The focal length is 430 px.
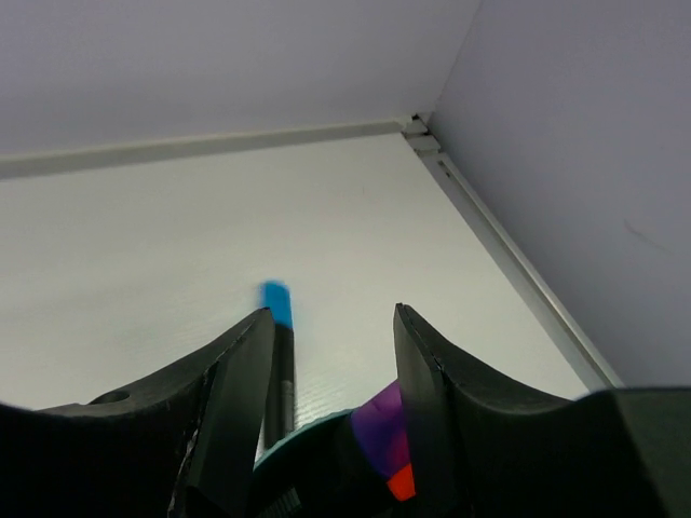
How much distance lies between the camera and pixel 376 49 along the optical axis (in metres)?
0.41

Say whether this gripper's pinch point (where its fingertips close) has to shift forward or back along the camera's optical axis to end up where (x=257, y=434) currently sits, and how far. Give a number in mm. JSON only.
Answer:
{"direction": "back", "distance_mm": 28}

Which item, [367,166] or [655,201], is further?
[367,166]

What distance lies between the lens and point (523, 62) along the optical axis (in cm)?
38.2

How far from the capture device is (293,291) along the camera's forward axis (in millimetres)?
305

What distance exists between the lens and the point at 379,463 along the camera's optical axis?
0.14 meters

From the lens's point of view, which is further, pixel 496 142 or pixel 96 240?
pixel 496 142

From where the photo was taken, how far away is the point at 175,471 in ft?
0.21

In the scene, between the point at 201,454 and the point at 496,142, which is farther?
the point at 496,142

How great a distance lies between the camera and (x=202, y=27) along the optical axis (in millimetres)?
324

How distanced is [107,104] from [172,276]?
160mm

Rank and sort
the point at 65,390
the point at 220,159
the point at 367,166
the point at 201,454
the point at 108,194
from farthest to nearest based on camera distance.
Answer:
the point at 367,166, the point at 220,159, the point at 108,194, the point at 65,390, the point at 201,454

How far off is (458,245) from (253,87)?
0.23 meters

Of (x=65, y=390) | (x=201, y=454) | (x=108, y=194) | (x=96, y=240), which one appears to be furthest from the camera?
(x=108, y=194)

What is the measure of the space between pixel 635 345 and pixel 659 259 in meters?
0.07

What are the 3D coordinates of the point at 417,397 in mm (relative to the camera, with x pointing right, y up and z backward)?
(16, -32, -99)

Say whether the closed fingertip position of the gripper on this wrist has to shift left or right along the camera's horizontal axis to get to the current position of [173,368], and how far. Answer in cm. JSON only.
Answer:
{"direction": "left", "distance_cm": 3.3}

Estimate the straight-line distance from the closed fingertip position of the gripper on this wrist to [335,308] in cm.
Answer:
15.6

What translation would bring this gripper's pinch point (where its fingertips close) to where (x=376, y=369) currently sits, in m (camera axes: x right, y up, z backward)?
(0.024, -0.052, -0.134)

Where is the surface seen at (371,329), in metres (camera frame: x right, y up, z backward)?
(0.017, -0.048, -0.301)

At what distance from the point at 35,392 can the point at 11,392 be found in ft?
0.04

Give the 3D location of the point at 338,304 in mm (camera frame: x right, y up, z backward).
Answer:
(-7, -31, -307)

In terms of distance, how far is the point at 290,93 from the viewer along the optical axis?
1.324ft

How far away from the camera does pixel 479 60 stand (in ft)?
1.40

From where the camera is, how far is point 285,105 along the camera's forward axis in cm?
41.2

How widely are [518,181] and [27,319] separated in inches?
16.10

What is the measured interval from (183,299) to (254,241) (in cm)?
7.0
